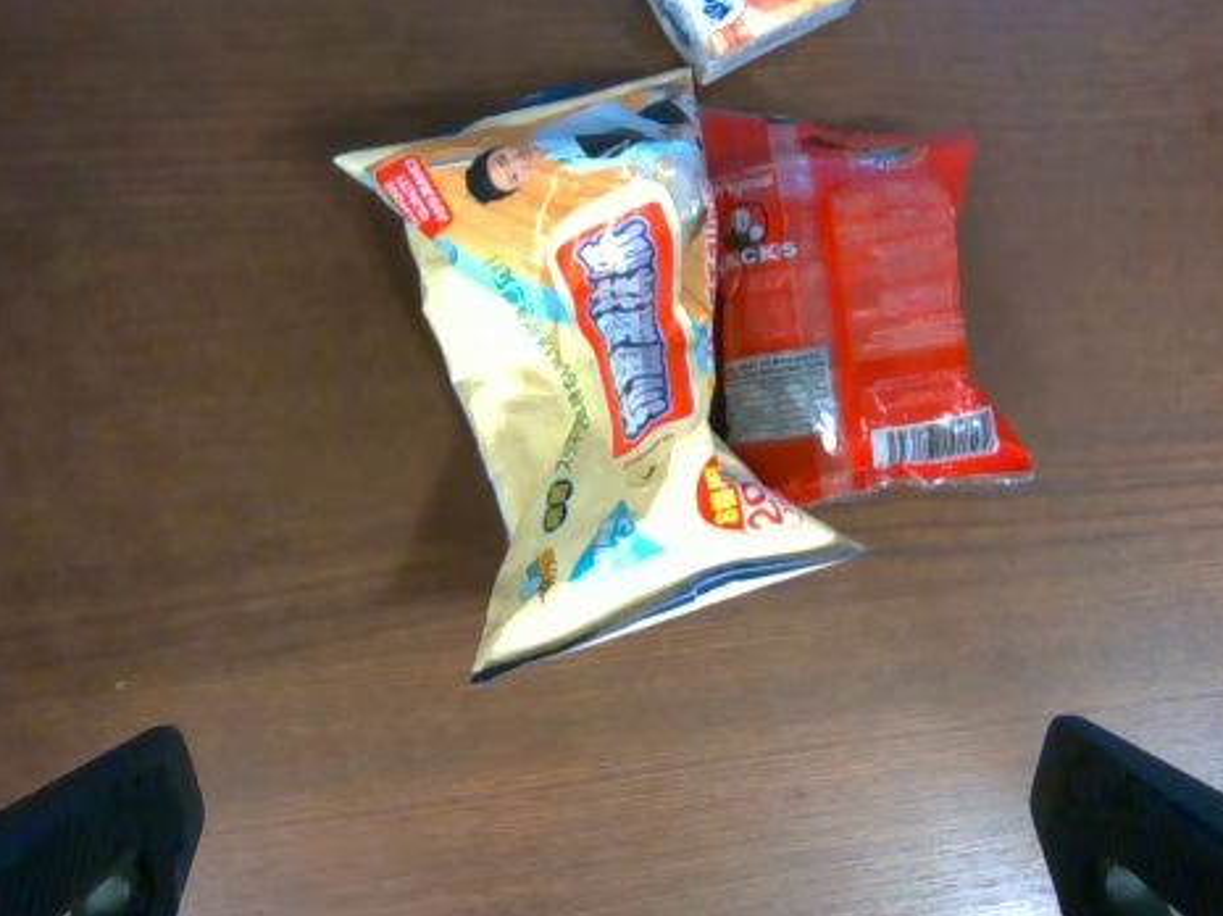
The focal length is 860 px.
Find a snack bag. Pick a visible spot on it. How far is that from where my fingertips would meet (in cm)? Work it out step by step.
Where the fingertips would meet: pixel (615, 771), depth ~ 9.5 cm
Snack bag: pixel (553, 206), depth ~ 28.5 cm
Ahead = object depth - fingertip depth = 28.5 - 9.5 = 19.0 cm
Right of the fingertips ~ -2.2 cm
Down from the fingertips ~ -12.1 cm
Distance = sqrt(ahead**2 + right**2 + down**2) = sqrt(19.0**2 + (-2.2)**2 + (-12.1)**2) = 22.6 cm
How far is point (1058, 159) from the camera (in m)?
0.366
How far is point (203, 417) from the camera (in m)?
0.317
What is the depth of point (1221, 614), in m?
0.355
